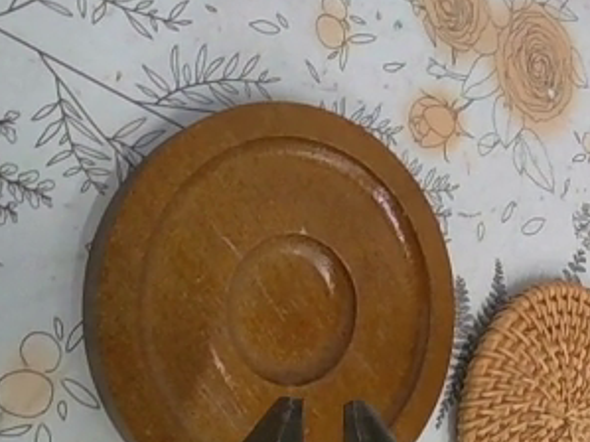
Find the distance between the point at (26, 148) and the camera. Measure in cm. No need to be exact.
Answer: Depth: 18 cm.
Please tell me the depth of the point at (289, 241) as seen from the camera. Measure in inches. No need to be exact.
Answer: The point at (289, 241) sits about 8 in away.
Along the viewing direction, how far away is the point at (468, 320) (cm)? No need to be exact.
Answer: I'd say 25 cm.
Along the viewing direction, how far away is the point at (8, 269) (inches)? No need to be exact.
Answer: Roughly 7 in from the viewpoint.
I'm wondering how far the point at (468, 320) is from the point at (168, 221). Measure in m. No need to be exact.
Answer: roughly 0.11 m
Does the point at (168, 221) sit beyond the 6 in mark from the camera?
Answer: Yes
